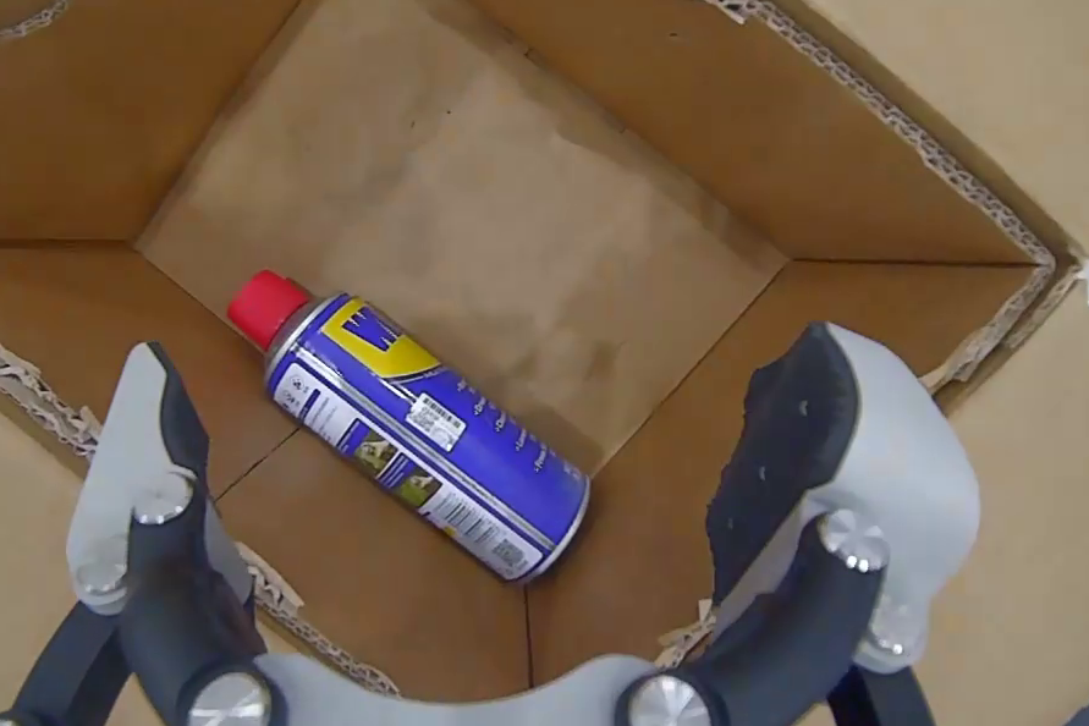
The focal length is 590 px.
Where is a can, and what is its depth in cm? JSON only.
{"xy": [425, 427], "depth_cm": 26.5}
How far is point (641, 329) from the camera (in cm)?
31.5
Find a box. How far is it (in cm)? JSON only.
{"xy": [755, 3], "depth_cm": 15.2}
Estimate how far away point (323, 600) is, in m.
0.197
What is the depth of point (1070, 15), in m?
0.135
